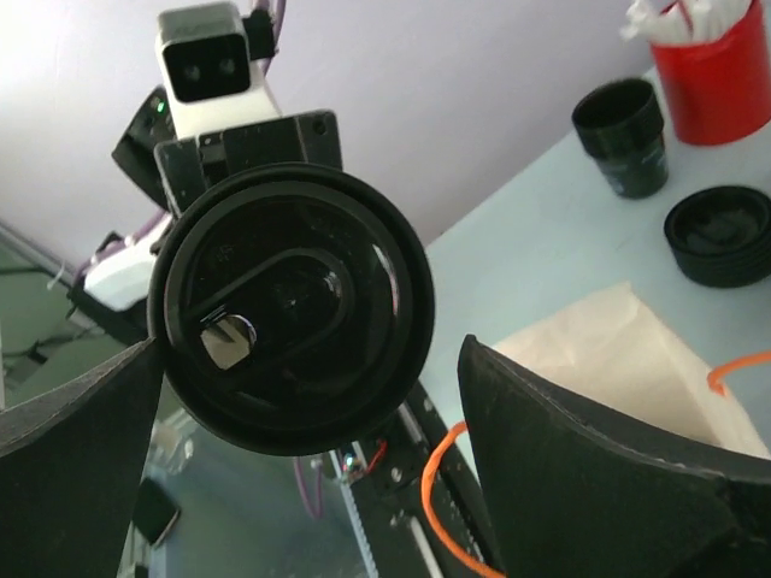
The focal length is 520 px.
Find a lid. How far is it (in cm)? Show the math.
Position in the image: (292, 324)
Endpoints: (245, 173), (343, 443)
Size in pixels = √((343 - 245)² + (443 - 173)²) = 287 px
Real size ≈ 8.4 cm
Distance from the camera = focal length × real size / size in pixels = 520 × 8.4 / 287 = 15.2 cm
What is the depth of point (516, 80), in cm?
81.6
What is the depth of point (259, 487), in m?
0.792
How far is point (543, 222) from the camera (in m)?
0.748
